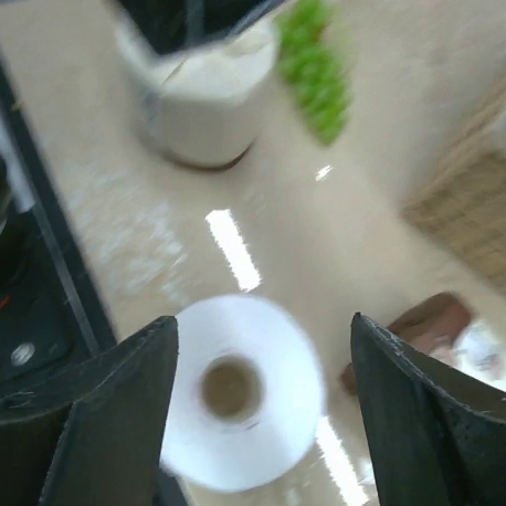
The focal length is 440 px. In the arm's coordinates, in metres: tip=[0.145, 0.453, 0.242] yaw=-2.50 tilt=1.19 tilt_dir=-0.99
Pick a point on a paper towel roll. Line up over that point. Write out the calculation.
Paper towel roll: pixel (248, 356)
Going straight down, the gripper lands at: (238, 361)
Offset right in the image ≈ 0.007 m
Offset up in the image ≈ 0.004 m
Image right, in the arm's axes = (cos(yaw), sin(yaw)) = (cos(-2.50), sin(-2.50)) = (-0.801, -0.598)
Image up, in the arm's axes = (-sin(yaw), cos(yaw)) = (0.598, -0.801)
Move = offset right × image right + offset up × image up = 0.007 × (-0.801, -0.598) + 0.004 × (0.598, -0.801) = (-0.003, -0.007) m
New position = tip + move = (0.145, 0.453) + (-0.003, -0.007) = (0.142, 0.446) m
Distance to move = √((-0.003)² + (-0.007)²) = 0.008 m
Lined up before the move (within 0.02 m)? 0.008 < 0.02, so yes
